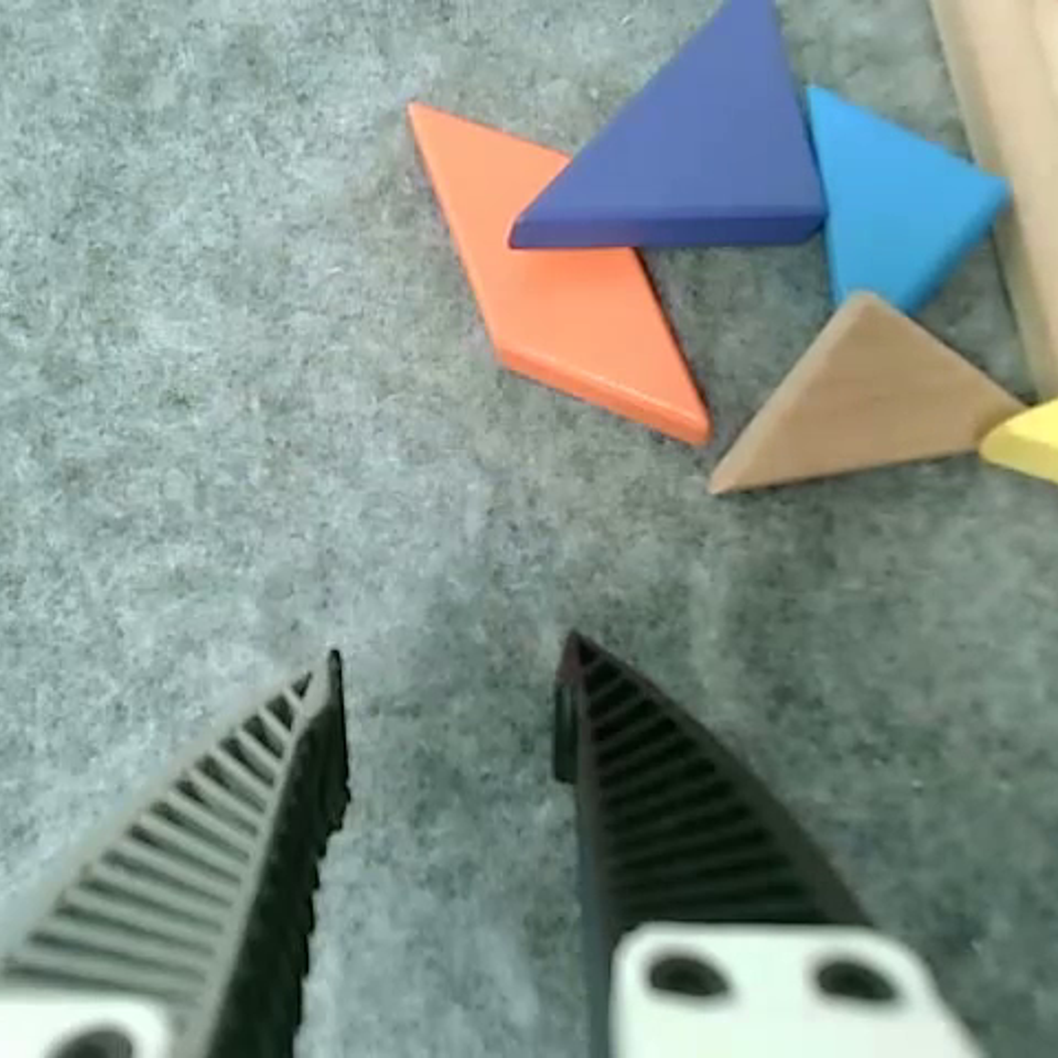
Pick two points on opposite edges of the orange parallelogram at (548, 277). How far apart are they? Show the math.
Actual size ≈ 2.3 cm
Edges: (479, 308), (618, 246)
Size in pixels = √((618 - 479)² + (308 - 246)²) = 152 px
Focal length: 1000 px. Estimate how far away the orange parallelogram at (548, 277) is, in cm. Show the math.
Distance = focal length · actual size / size in pixels = 1000 · 2.3 / 152 = 15.1 cm
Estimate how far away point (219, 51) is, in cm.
16.4
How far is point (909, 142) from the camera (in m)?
0.141
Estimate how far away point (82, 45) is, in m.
0.169
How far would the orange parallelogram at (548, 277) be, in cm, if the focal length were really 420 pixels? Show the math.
Distance = focal length · actual size / size in pixels = 420 · 2.3 / 152 = 6.4 cm
